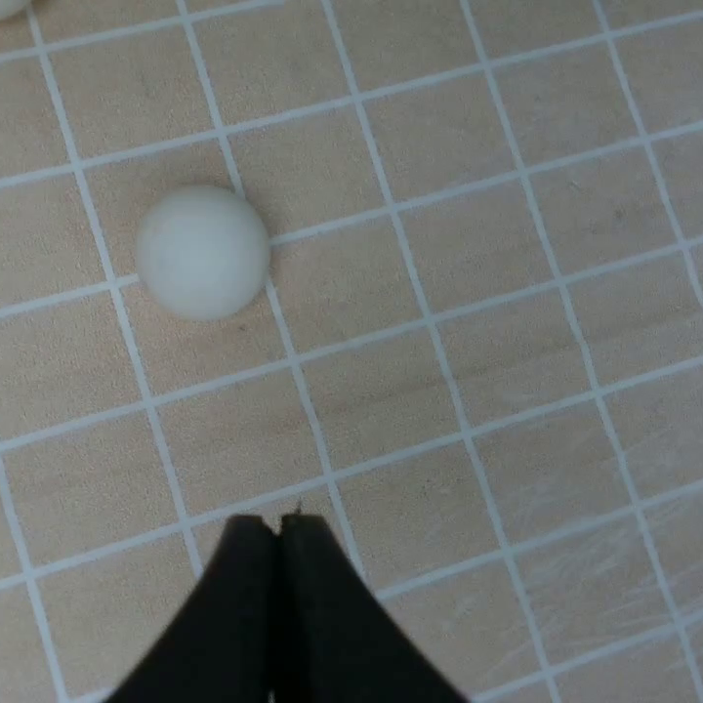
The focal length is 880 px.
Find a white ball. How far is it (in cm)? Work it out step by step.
Location: (202, 242)
Opposite edges: (203, 186), (203, 320)
Size in pixels = 320 - 186 = 134 px
Real size ≈ 3.9 cm
Distance = focal length · real size / size in pixels = 880 · 3.9 / 134 = 25.6 cm
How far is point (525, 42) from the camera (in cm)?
31.0
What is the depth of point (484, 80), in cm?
30.6
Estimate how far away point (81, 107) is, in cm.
28.3
